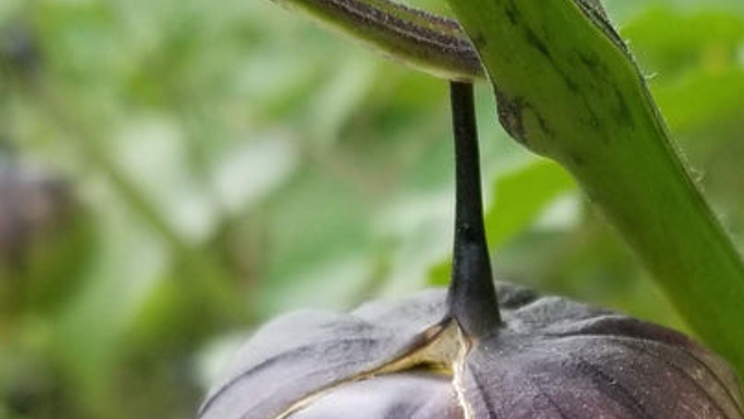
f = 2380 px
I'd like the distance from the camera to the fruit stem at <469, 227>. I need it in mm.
188
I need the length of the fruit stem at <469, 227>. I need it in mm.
20
